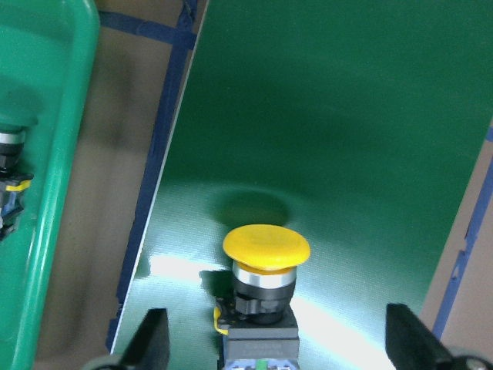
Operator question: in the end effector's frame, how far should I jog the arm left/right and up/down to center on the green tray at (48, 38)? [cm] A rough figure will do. Shift 13 centimeters to the left and 14 centimeters up.
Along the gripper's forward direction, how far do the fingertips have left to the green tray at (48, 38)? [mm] 67 millimeters in the pointing direction.
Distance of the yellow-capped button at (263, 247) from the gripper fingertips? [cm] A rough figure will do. Approximately 3 centimeters.
